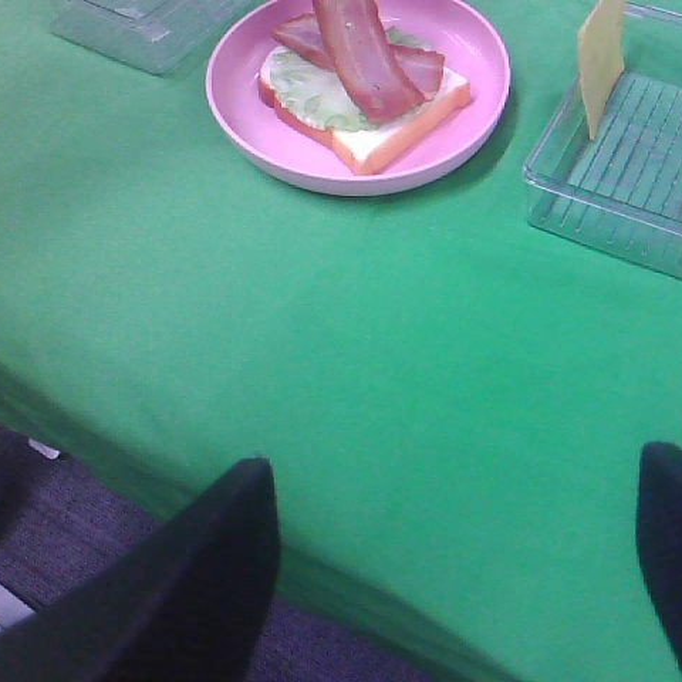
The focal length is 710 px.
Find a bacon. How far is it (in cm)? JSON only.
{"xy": [382, 91], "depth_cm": 46.1}
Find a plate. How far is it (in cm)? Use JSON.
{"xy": [458, 31], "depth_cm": 53.4}
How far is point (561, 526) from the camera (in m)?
0.346
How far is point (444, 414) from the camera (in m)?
0.378
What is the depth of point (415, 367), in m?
0.394
